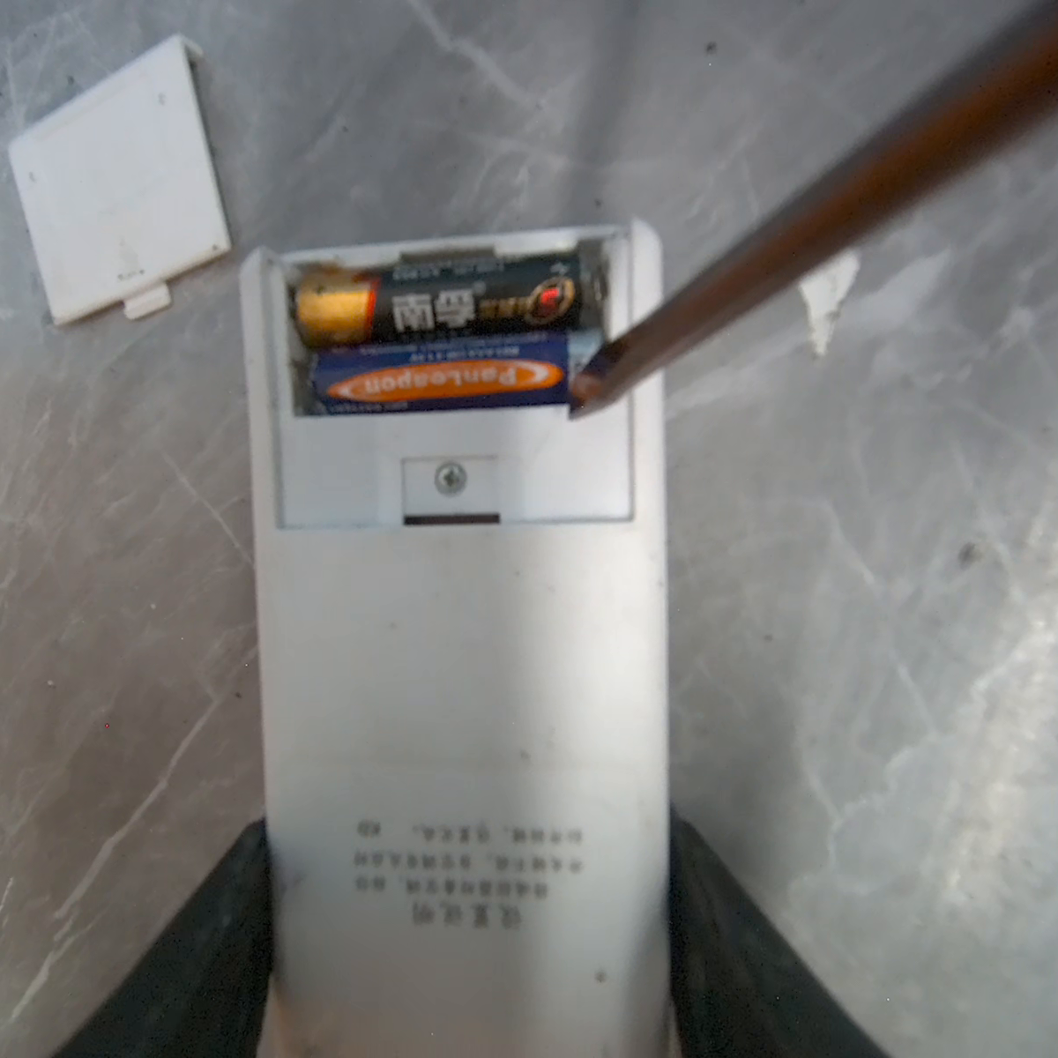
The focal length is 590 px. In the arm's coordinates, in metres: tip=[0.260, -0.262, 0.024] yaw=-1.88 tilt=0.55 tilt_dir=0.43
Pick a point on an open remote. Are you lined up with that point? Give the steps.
Open remote: at (460, 687)
Spot straight below the gripper: (465, 861)
Gap right in the picture ≈ 0.002 m
Gap up in the picture ≈ 0.030 m
Picture right, in the arm's axes = (cos(yaw), sin(yaw)) = (cos(-1.88), sin(-1.88)) = (-0.304, -0.953)
Picture up, in the arm's axes = (-sin(yaw), cos(yaw)) = (0.953, -0.304)
Move = gap right * picture right + gap up * picture up = 0.002 * (-0.304, -0.953) + 0.030 * (0.953, -0.304) = (0.028, -0.011) m
Target = tip + move = (0.260, -0.262) + (0.028, -0.011) = (0.288, -0.273) m
Distance to move = sqrt(0.028^2 + (-0.011)^2) = 0.030 m
Lined up (within 0.02 m)? 0.030 >= 0.02, so no
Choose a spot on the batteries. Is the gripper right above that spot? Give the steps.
Batteries: at (438, 353)
Spot straight below the gripper: (465, 861)
Gap right in the picture ≈ -0.003 m
Gap up in the picture ≈ 0.074 m
Picture right, in the arm's axes = (cos(yaw), sin(yaw)) = (cos(-1.88), sin(-1.88)) = (-0.304, -0.953)
Picture up, in the arm's axes = (-sin(yaw), cos(yaw)) = (0.953, -0.304)
Move = gap right * picture right + gap up * picture up = -0.003 * (-0.304, -0.953) + 0.074 * (0.953, -0.304) = (0.071, -0.020) m
Target = tip + move = (0.260, -0.262) + (0.071, -0.020) = (0.331, -0.282) m
Distance to move = sqrt(0.071^2 + (-0.020)^2) = 0.074 m
Lined up (within 0.02 m)? 0.074 >= 0.02, so no
